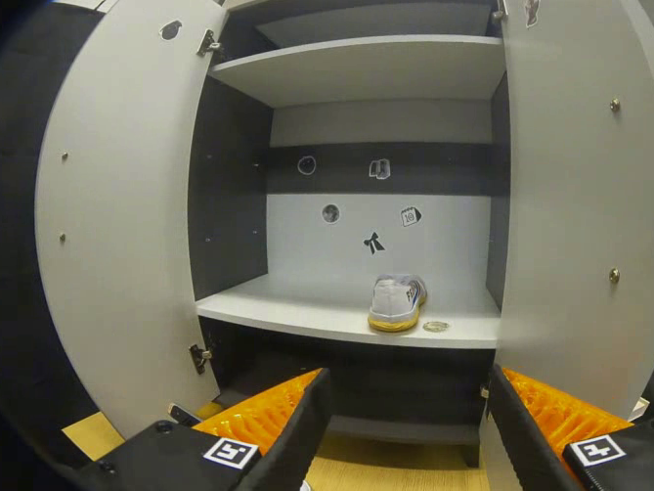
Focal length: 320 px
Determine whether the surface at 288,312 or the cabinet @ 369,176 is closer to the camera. surface at 288,312
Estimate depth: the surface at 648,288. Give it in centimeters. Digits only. 7.7
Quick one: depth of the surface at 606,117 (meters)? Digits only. 0.103
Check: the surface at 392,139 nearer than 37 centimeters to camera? no
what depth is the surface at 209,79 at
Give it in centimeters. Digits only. 45.9
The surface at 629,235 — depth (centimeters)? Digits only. 9.4
